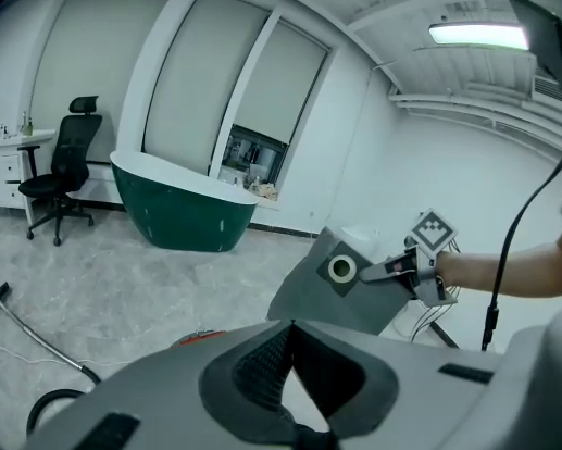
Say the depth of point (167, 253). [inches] Close to 46.6 in.
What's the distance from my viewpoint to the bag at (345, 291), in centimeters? About 31.0 cm from the camera.
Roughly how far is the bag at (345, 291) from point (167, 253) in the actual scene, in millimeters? Best guess: 1373 mm.
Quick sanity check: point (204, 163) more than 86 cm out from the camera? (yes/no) yes
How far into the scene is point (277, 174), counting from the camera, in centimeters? 215.8 cm from the camera.
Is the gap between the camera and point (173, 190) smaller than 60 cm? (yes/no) no
